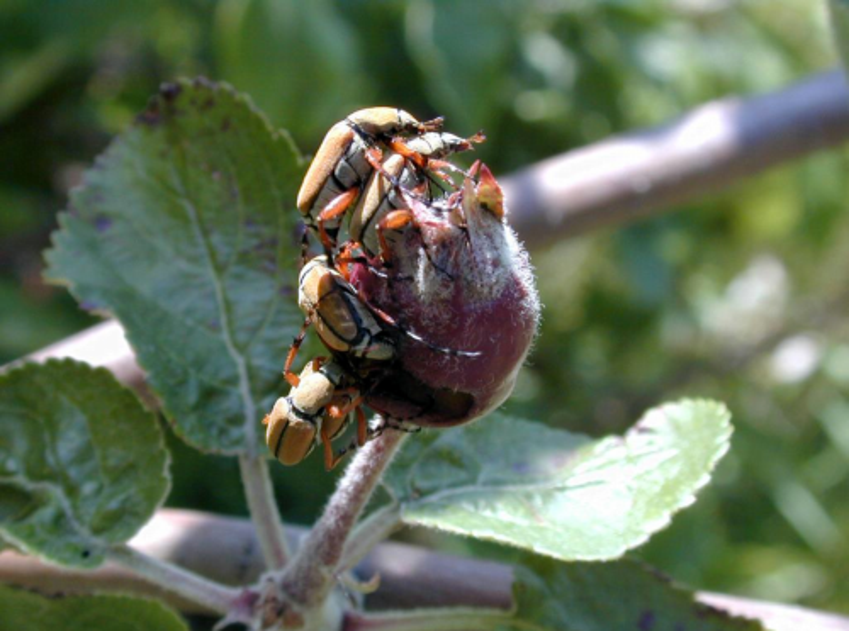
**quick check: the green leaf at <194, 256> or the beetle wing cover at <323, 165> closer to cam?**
The closer one is the beetle wing cover.

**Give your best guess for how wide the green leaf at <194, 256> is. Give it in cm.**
About 2.5 centimetres across.

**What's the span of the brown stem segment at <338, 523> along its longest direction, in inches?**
I'd say 0.7 inches.

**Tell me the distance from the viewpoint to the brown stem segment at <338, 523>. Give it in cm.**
I'd say 13.8 centimetres.

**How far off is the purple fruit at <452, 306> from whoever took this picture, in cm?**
Maybe 11.7 centimetres.

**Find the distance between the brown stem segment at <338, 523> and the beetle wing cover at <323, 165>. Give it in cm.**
I get 3.2 centimetres.

